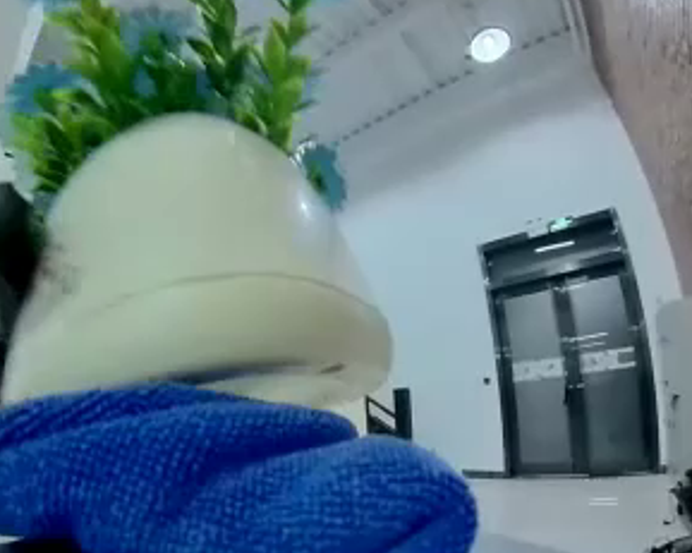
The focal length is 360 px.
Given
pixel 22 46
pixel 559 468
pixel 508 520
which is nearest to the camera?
pixel 22 46

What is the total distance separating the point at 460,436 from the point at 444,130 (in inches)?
191.32

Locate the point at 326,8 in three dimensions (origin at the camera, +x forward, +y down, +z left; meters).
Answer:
(4.510, -3.695, 0.126)

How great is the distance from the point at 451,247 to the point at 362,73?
3.131 meters

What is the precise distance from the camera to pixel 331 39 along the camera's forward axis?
197.71 inches

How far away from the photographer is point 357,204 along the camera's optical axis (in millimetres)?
6863

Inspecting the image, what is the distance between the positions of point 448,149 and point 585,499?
17.180 ft

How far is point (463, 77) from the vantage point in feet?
19.608

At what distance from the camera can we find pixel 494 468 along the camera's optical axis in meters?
4.511

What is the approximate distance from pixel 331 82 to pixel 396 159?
1.734 m

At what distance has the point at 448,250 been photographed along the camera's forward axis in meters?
5.690

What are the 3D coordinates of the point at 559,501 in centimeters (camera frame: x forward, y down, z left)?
(318.8, 222.6, -232.0)

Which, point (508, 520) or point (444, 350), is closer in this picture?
point (508, 520)

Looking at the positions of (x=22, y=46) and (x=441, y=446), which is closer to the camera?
(x=22, y=46)

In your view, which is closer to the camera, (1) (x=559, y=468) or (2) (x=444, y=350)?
(1) (x=559, y=468)

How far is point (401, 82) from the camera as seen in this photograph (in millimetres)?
5976

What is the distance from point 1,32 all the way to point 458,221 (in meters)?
5.671

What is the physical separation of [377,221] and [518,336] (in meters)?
3.030

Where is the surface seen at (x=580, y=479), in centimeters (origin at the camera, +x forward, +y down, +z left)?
(385.1, 239.7, -304.0)

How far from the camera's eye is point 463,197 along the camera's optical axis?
5.729 m

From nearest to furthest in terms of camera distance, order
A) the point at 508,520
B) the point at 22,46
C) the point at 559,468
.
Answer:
1. the point at 22,46
2. the point at 508,520
3. the point at 559,468

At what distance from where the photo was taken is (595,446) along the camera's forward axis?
4011mm

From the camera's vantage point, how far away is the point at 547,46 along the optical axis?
5.215 meters
